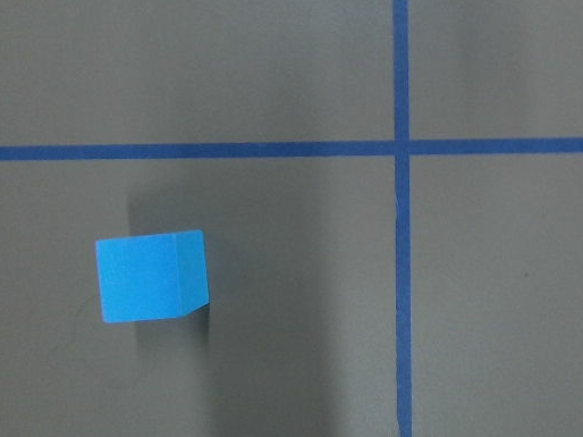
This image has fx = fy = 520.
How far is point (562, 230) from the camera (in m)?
0.352
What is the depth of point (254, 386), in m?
0.365
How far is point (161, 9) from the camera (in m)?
0.359
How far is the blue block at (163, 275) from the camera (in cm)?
32.2
